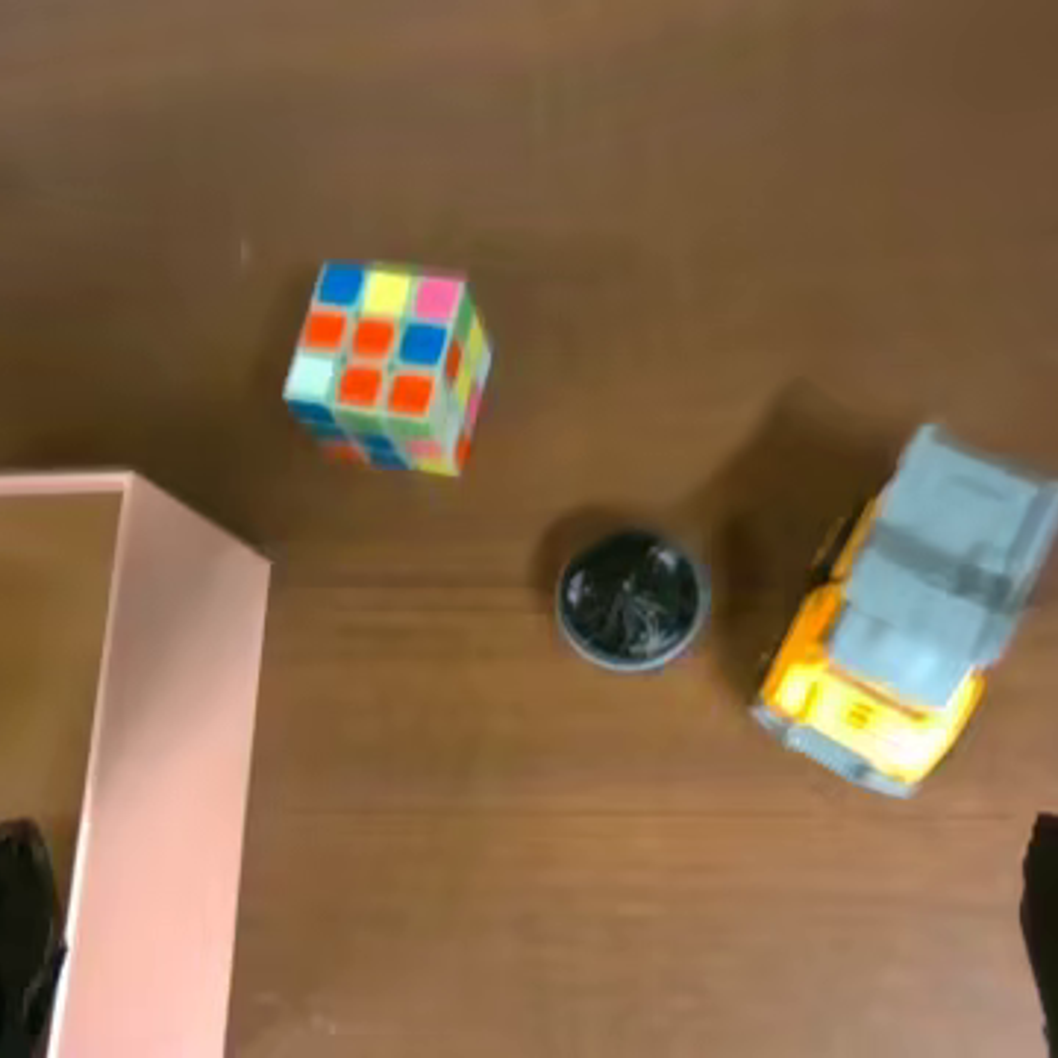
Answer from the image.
On the horizontal interval spanning the centers of the multicoloured puzzle cube at (389, 371) and the toy truck, which end, left or right, is the toy truck at?
right
What sign is the toy truck's horizontal offset from centre if rightward counts as positive, positive or negative?
positive
